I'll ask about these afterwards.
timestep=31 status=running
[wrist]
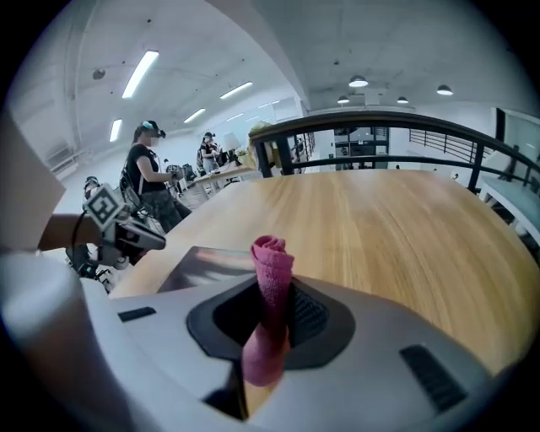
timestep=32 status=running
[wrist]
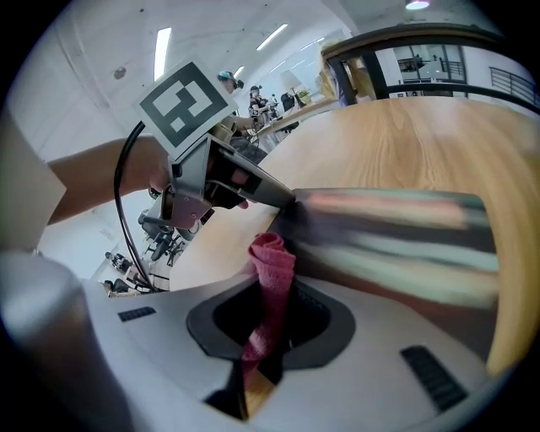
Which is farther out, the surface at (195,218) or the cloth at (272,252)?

The surface at (195,218).

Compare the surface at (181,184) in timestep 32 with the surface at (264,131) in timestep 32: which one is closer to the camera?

The surface at (181,184) in timestep 32.

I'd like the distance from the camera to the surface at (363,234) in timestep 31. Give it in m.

About 0.216 m.

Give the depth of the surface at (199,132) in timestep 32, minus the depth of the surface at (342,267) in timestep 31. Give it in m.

-0.100 m.

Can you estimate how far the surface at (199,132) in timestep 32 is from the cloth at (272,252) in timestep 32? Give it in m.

About 0.105 m.

